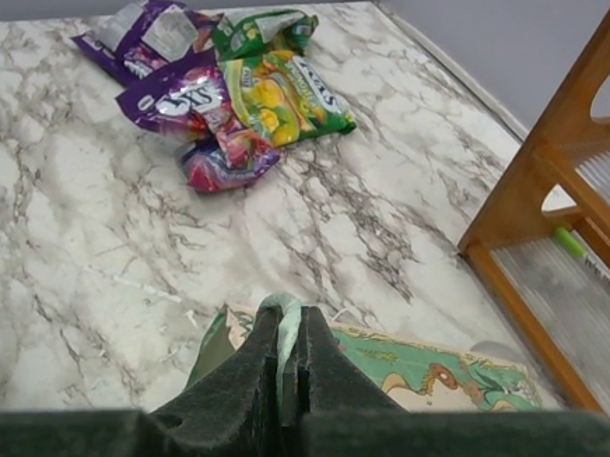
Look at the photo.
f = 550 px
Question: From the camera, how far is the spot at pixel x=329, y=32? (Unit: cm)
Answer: 85.5 cm

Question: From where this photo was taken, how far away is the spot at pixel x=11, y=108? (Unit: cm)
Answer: 59.5 cm

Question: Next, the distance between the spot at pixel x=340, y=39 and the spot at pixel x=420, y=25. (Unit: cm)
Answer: 18.2 cm

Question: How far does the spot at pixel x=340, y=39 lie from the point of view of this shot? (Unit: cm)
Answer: 84.6 cm

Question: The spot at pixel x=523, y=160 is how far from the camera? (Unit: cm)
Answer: 48.5 cm

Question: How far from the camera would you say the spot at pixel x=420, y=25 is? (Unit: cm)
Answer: 94.3 cm

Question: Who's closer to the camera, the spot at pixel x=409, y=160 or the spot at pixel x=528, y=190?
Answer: the spot at pixel x=528, y=190

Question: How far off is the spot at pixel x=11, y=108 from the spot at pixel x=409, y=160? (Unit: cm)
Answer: 45.3 cm

